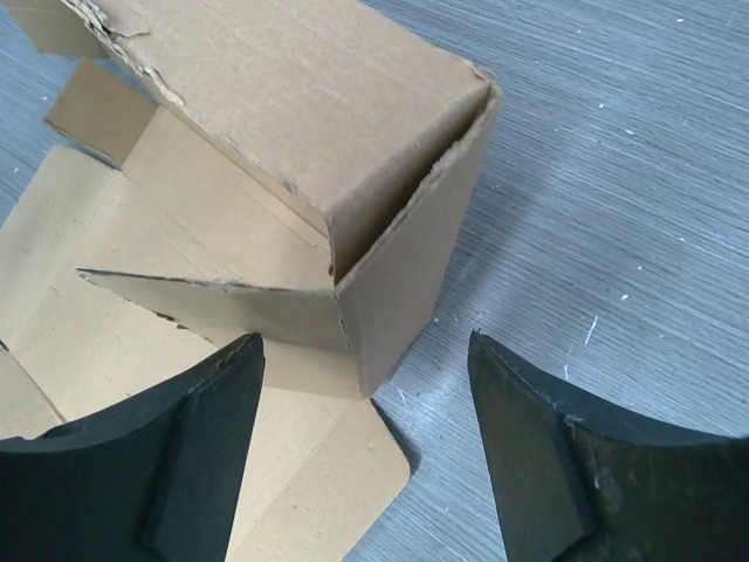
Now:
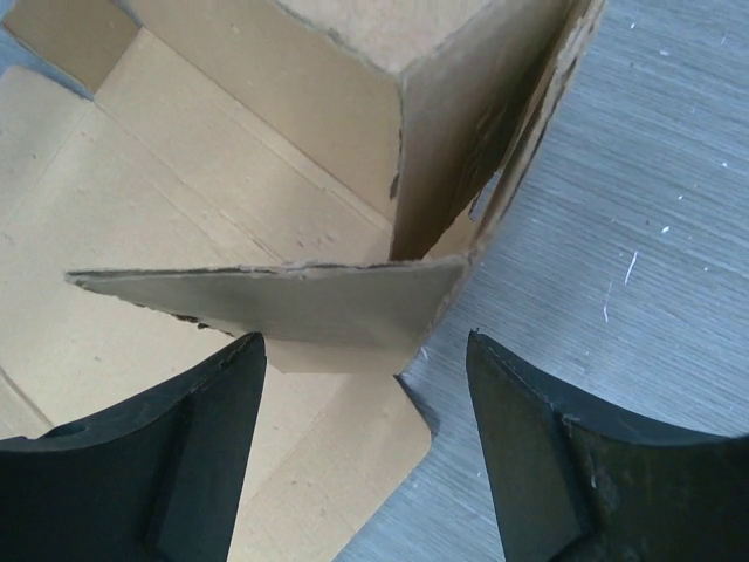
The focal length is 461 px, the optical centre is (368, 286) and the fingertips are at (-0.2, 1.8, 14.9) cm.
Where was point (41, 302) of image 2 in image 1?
[82, 344]
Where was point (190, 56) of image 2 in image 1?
[199, 130]
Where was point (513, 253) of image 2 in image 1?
[482, 310]
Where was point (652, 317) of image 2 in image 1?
[608, 378]
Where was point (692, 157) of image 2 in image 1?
[652, 230]
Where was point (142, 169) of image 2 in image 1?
[162, 230]
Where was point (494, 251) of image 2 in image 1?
[466, 308]
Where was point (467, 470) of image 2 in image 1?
[436, 504]
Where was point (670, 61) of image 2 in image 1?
[634, 140]
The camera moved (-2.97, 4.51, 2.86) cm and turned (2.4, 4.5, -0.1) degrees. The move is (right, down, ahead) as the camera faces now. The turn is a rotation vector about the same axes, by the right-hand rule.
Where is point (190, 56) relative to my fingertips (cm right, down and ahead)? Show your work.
Same point in image 1: (199, 130)
Lens distortion: small
With the camera's turn undone = (199, 130) rotated by (-2.4, -4.5, 0.1) degrees = (159, 146)
Shift in y = 146 - 56 = 90 px
Pixels from centre = 146 - 286 = -140 px
Depth = (focal length × move down - pixels from centre × move ahead) / shift = (461 × 4.51 - (-140) × 2.86) / 90 = (2079.11 - (-400.4)) / 90 = 2479.51 / 90 = 27.6 cm
Right of the camera ≈ -10.8 cm
Down from the camera ≈ -13.9 cm
Offset = (right, down, depth) - fingertips = (-10.8, -13.9, 27.6) - (-0.2, 1.8, 14.9) = (-10.6, -15.7, 12.7) cm
Would closing now pinch that exact spot? no
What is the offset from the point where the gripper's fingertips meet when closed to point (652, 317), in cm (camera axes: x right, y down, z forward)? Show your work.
Same point in image 1: (608, 378)
Lens distortion: small
With the camera's turn undone = (608, 378) rotated by (-2.4, -4.5, 0.1) degrees = (565, 395)
Shift in x = 565 - 652 = -87 px
Pixels from centre = 565 - 368 = 197 px
Depth = (focal length × move right - pixels from centre × move ahead) / shift = (461 × (-2.97) - 197 × 2.86) / (-87) = (-1369.17 - 563.42) / (-87) = -1932.59 / (-87) = 22.2 cm
Right of the camera = (x - centre x) × depth / focal length = (652 - 368) × 22.2 / 461 = 13.7 cm
Down from the camera = (y - centre y) × depth / focal length = (317 - 286) × 22.2 / 461 = 1.5 cm
Offset = (right, down, depth) - fingertips = (13.7, 1.5, 22.2) - (-0.2, 1.8, 14.9) = (13.9, -0.3, 7.3) cm
Would closing now pinch that exact spot? no
